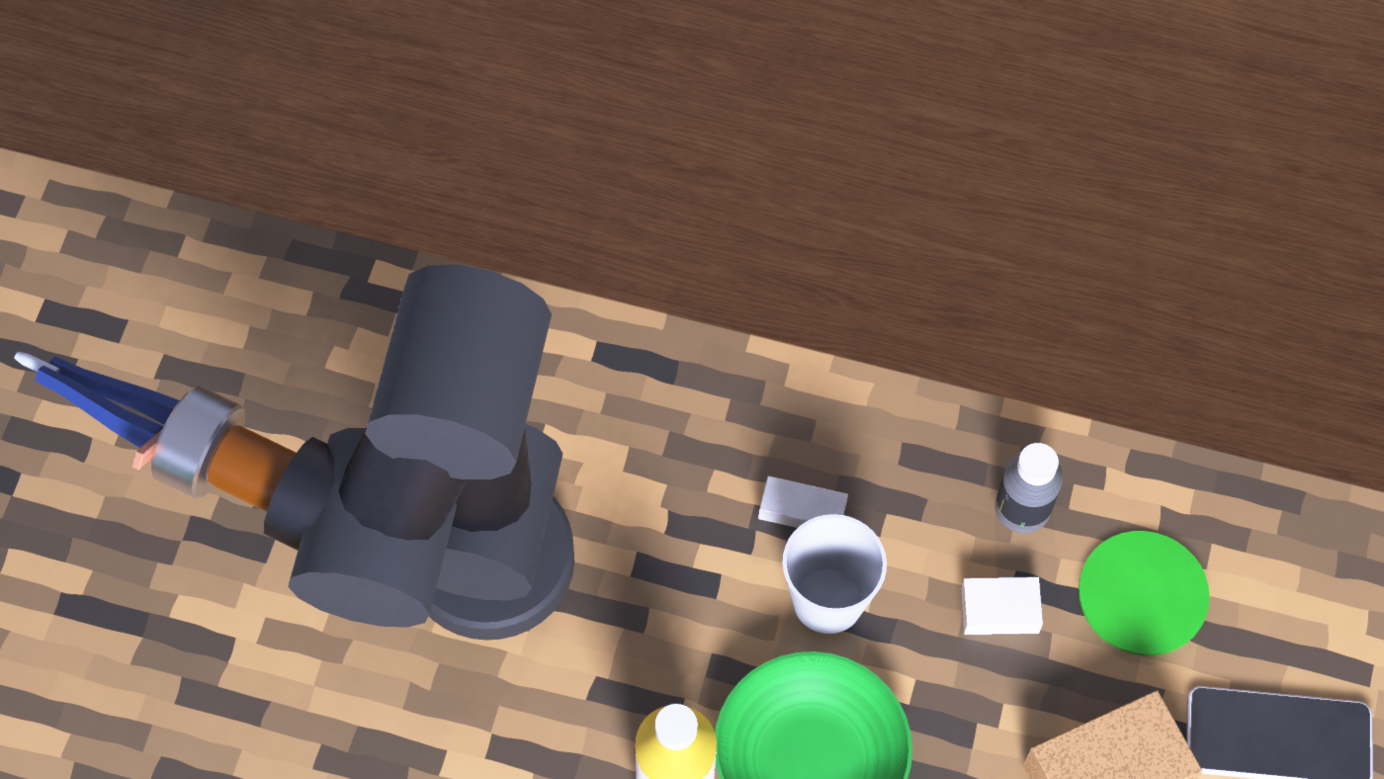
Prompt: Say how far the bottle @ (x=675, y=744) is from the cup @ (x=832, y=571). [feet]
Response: approx. 0.9 ft

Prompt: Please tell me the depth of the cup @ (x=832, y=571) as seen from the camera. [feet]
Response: approx. 6.8 ft

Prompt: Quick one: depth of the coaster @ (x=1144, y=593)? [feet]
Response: approx. 6.8 ft

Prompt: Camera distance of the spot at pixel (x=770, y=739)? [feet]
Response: approx. 6.6 ft

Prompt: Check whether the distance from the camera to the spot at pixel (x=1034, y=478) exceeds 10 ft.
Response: no

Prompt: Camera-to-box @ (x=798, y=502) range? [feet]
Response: approx. 6.8 ft

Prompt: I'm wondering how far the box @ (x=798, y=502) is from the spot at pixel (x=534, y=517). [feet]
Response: approx. 0.8 ft

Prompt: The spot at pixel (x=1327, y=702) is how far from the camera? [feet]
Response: approx. 6.7 ft

